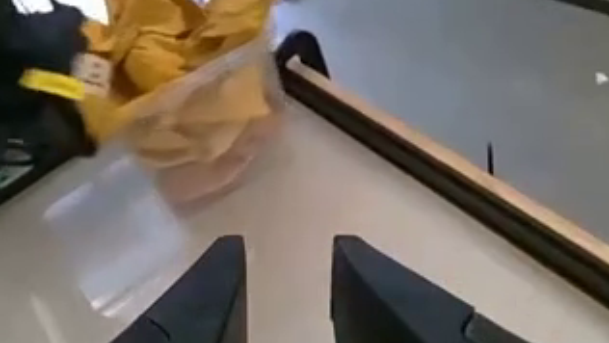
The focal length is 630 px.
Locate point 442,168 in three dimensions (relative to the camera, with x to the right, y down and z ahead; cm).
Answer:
(12.0, -0.3, 57.0)

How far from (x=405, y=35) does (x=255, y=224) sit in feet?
5.592

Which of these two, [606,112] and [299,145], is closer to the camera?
[299,145]

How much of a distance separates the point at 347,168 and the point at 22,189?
402mm

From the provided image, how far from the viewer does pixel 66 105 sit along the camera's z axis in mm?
481

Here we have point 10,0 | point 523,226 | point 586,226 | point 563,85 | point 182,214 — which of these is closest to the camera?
point 10,0

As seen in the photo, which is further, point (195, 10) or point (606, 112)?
point (606, 112)

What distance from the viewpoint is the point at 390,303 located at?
8.0 cm

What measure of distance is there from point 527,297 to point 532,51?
162.0 cm

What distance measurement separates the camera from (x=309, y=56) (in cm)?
74.3

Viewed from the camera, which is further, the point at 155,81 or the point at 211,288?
the point at 155,81

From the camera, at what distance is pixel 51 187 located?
0.720 m

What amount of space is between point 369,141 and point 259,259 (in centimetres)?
16.3

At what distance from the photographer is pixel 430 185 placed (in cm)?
57.2

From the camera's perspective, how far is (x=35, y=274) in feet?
2.049

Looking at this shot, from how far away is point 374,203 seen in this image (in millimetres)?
576

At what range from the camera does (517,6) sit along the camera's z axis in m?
2.118

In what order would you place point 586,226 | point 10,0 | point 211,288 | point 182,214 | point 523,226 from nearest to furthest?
point 211,288 → point 10,0 → point 523,226 → point 182,214 → point 586,226

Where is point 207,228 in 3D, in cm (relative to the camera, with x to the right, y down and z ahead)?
(-9.6, 5.5, 60.7)

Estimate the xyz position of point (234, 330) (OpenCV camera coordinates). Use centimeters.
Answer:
(-0.9, 1.9, 7.7)

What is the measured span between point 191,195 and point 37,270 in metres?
0.186

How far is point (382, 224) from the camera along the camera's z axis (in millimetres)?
558

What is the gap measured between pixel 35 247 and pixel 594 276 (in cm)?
52.8
